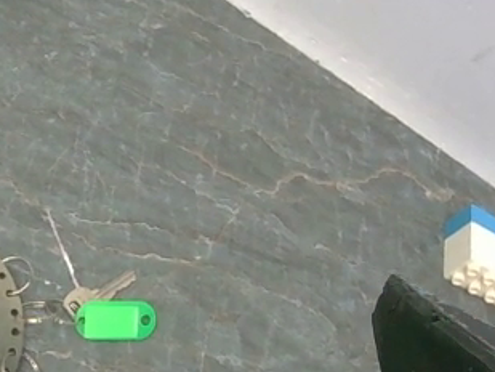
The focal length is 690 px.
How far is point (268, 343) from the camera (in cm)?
43.8
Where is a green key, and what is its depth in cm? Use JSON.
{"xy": [112, 319], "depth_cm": 39.5}
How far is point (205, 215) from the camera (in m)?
0.473
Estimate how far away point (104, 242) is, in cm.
42.8
